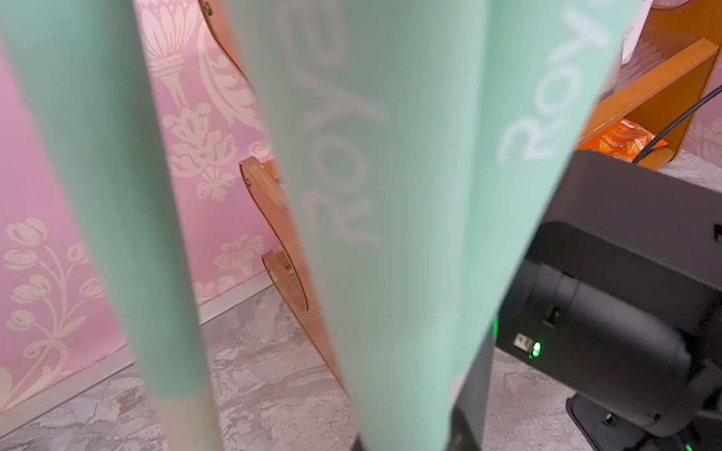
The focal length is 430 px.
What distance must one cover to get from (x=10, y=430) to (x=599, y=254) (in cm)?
48.1

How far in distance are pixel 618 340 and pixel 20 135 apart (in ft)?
1.224

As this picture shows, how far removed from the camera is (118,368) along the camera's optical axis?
43.8cm

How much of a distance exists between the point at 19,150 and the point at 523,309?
351mm

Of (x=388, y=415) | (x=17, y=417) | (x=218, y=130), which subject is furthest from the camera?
(x=17, y=417)

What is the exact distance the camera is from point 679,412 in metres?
0.113

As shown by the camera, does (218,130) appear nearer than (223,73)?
No

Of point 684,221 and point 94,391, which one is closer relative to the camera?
point 684,221

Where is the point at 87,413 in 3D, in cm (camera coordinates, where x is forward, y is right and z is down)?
(41.1, -22.3, 14.4)

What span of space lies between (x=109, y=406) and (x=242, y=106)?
26.3 centimetres

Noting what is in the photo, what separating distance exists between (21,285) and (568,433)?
44.3cm

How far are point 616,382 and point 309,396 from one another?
30.9 centimetres

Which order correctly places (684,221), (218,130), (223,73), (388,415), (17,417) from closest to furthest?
(388,415), (684,221), (223,73), (218,130), (17,417)

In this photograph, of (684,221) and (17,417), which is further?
(17,417)

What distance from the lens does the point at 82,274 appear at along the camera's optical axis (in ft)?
1.324

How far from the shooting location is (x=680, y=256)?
10.1cm

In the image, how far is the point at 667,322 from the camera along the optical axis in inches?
4.24

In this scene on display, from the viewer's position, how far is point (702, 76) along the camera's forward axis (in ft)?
1.425

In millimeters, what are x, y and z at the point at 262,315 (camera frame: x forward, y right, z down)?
(454, -92, 80)

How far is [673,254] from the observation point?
101mm

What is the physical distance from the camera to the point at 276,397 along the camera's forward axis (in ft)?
1.296

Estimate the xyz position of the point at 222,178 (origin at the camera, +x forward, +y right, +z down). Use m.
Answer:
(0.417, -0.123, -0.043)

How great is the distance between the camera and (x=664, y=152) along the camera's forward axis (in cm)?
50.2
